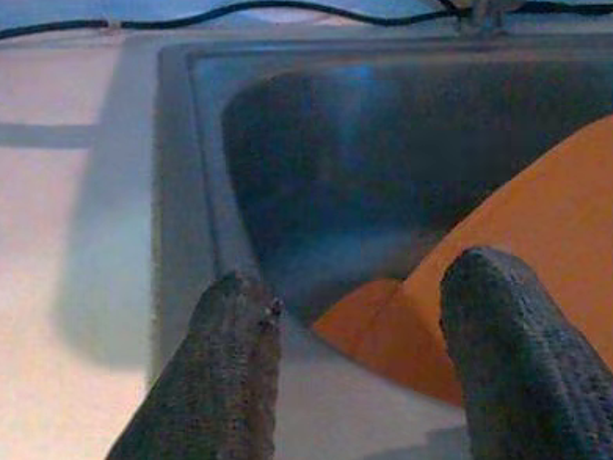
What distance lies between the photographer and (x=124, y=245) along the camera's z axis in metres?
0.248

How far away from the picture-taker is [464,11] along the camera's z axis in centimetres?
52.2

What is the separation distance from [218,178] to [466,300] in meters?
0.221

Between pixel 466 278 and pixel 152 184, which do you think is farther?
pixel 152 184

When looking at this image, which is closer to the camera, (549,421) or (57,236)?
(549,421)

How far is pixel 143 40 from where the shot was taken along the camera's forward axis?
0.469 m

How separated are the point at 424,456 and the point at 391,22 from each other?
42.4cm

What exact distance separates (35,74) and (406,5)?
0.948 feet

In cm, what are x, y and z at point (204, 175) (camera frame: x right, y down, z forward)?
(-4.8, -2.5, 30.3)

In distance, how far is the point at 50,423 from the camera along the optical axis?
170mm

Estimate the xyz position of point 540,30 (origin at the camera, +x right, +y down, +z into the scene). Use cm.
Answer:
(19.2, -16.3, 52.7)

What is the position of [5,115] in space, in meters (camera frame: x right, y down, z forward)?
(-0.167, -0.063, 0.358)

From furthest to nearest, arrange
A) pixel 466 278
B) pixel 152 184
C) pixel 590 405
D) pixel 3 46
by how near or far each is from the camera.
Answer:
1. pixel 3 46
2. pixel 152 184
3. pixel 466 278
4. pixel 590 405

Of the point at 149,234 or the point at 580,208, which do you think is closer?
the point at 149,234

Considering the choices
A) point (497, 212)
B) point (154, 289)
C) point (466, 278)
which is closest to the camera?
point (466, 278)

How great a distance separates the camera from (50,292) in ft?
0.728

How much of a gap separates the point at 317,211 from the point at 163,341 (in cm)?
29.3

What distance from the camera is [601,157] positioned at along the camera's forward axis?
327mm

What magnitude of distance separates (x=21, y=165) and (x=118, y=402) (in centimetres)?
17.5

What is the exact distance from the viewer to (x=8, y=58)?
430 mm

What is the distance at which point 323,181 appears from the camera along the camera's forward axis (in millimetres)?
478

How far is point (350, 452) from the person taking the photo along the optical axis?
0.157m

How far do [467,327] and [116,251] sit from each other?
181 millimetres
